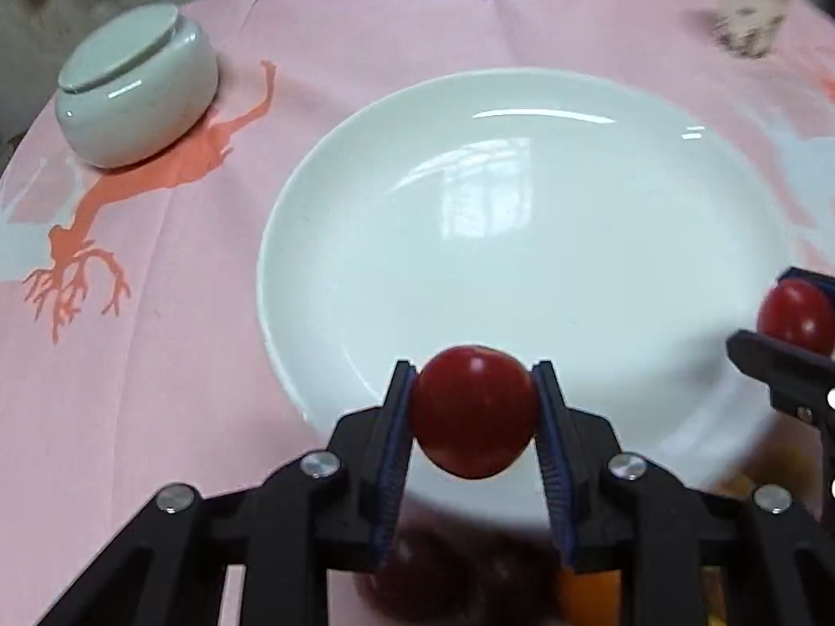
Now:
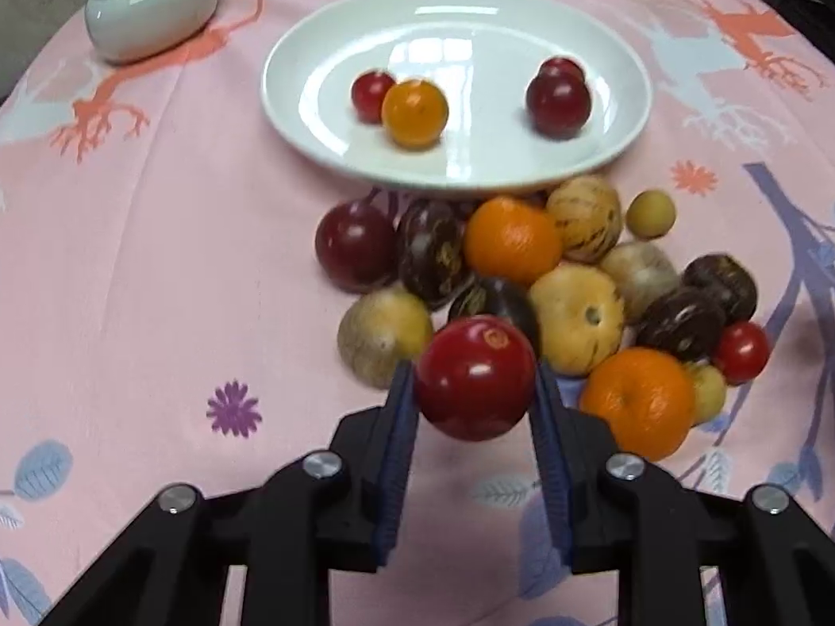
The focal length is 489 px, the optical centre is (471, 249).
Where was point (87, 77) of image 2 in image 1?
[69, 186]
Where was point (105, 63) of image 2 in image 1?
[89, 167]
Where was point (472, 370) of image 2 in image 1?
moved
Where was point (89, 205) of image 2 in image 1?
[70, 419]
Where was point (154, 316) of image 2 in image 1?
hidden
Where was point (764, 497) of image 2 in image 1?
on the gripper
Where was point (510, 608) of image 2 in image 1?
out of view
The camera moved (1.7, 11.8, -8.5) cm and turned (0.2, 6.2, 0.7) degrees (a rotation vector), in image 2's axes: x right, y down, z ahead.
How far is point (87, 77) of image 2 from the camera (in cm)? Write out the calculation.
Match in image 1: (69, 186)
Lens distortion: too large to triangulate
Depth ≈ 33.2 cm
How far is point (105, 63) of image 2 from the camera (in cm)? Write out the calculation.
Match in image 1: (89, 167)
Lens distortion: too large to triangulate
Depth ≈ 35.0 cm
